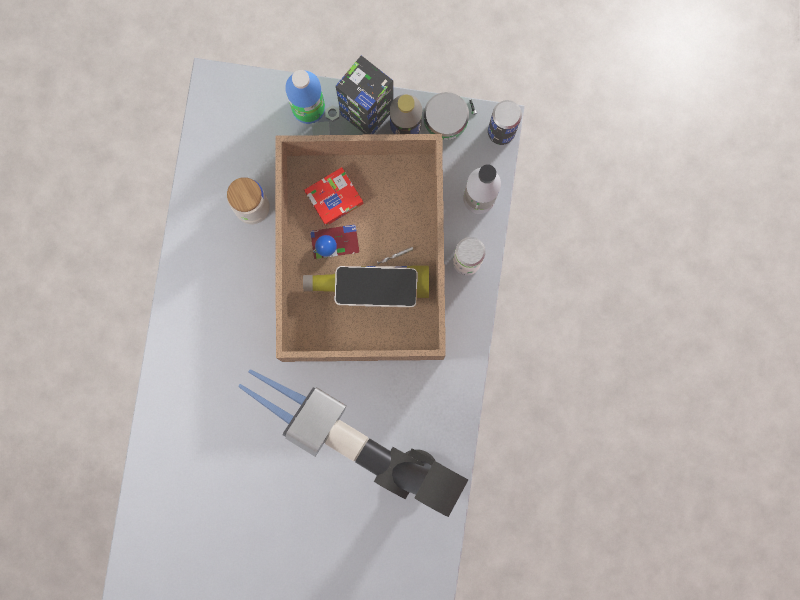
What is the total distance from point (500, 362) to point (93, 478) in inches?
42.31

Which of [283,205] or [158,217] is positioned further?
[158,217]

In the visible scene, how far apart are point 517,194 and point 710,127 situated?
1.758 feet

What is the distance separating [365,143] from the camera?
7.641ft

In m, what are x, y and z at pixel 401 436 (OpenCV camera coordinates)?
(0.003, 0.252, 2.369)

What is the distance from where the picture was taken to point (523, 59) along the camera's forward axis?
3367mm

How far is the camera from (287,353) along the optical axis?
226.5cm

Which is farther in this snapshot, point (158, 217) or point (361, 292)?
point (158, 217)

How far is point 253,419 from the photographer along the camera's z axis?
2.372 meters

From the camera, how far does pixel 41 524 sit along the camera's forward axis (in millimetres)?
3236

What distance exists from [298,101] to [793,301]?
5.265 ft

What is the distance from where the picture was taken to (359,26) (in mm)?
3376

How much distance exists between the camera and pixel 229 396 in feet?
7.798

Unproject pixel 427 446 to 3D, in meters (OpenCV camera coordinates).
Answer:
(0.051, 0.270, 2.367)

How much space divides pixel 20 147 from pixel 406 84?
1020 mm

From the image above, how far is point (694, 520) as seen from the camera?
3.239 meters
